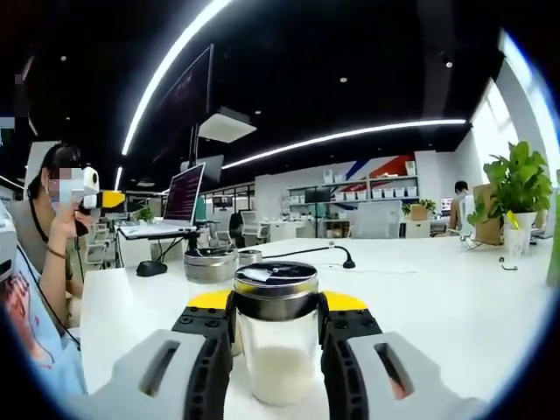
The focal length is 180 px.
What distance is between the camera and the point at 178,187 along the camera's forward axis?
0.751m

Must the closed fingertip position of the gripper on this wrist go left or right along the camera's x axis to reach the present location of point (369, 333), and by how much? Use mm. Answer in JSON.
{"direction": "right", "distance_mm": 25}

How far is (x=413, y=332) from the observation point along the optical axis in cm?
14.6

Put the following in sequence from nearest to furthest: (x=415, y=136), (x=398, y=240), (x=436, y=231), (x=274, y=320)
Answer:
1. (x=274, y=320)
2. (x=398, y=240)
3. (x=436, y=231)
4. (x=415, y=136)

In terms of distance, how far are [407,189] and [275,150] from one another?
3446 mm

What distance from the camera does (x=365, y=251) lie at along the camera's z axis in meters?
0.682

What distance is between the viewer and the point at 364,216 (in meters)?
1.444

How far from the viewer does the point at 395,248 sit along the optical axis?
65.1cm

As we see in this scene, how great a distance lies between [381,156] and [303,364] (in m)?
5.390

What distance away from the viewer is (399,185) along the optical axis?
13.088ft

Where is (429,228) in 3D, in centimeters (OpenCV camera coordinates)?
(216.0, 27.2, 198.2)

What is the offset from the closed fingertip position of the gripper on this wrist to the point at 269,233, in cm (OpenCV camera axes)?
(-20.4, 43.6, 374.4)

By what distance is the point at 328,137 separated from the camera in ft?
11.515

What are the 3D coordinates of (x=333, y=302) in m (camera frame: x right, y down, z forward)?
(0.029, 0.048, 0.084)

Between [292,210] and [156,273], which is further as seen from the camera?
[292,210]

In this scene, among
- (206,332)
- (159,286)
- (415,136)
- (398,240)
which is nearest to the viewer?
(206,332)

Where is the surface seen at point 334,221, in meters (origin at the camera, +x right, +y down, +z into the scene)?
(1.584, 0.336, 5.019)

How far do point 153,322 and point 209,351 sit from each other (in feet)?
0.789

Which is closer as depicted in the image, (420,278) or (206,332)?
(206,332)

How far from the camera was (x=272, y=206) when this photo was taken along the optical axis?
537.9cm

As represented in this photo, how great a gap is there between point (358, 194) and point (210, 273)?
16.678 feet

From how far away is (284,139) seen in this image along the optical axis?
4182 mm

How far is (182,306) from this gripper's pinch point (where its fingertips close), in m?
0.250

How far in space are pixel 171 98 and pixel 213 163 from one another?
4.199ft

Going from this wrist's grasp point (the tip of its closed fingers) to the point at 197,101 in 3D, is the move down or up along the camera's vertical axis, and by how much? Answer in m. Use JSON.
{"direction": "up", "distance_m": 0.442}

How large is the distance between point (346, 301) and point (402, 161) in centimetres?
525.8

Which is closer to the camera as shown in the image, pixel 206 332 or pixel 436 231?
pixel 206 332
